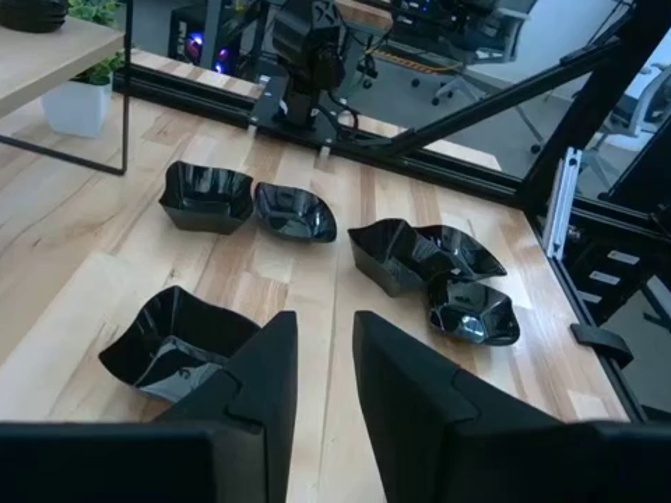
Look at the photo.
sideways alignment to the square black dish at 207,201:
9.7 centimeters left
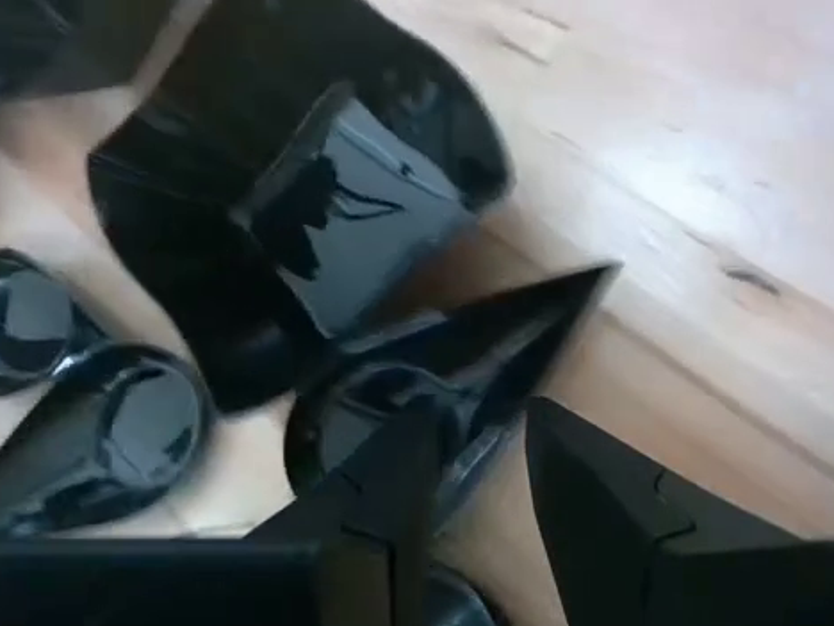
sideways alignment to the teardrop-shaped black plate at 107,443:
10.7 centimeters left
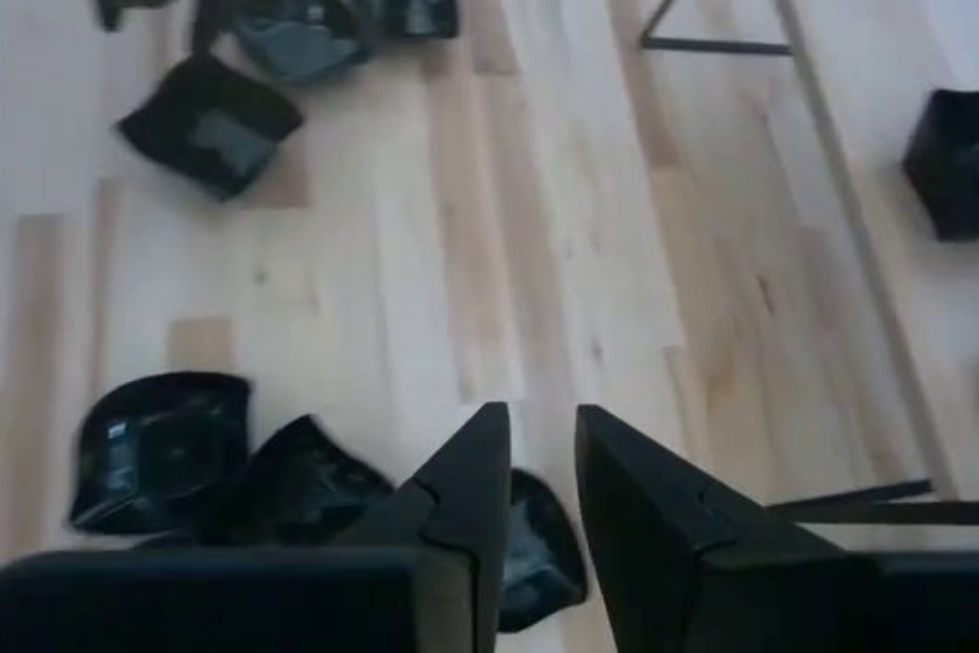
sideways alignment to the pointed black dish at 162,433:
18.8 centimeters left
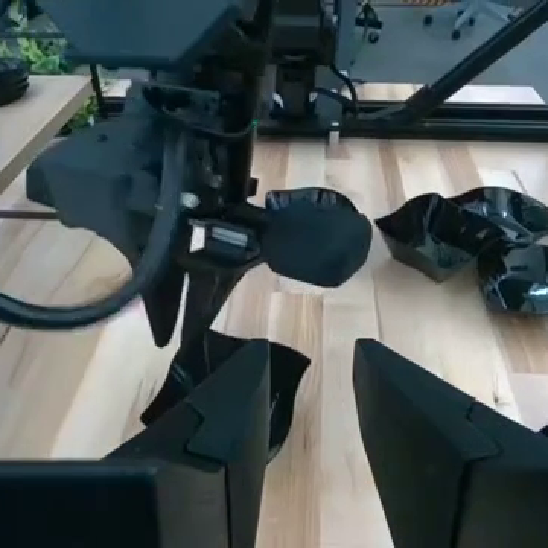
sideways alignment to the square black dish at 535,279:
20.3 centimeters right
